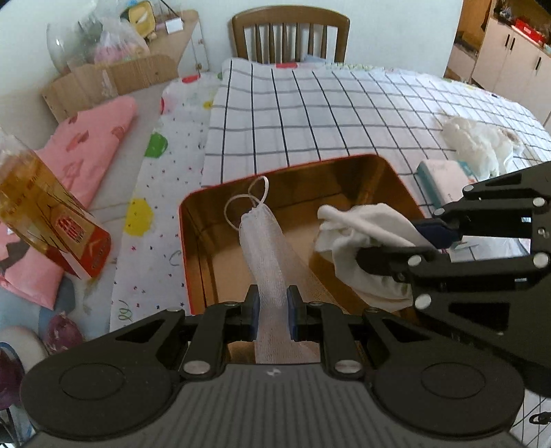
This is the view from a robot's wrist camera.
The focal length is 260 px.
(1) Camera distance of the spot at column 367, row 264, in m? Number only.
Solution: 0.146
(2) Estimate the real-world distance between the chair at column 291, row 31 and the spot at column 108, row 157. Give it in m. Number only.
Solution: 0.924
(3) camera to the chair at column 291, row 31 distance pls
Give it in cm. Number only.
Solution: 81.9
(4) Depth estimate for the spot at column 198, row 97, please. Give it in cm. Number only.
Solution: 37.6
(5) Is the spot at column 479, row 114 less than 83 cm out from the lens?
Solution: yes
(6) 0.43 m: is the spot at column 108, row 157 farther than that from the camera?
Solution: no
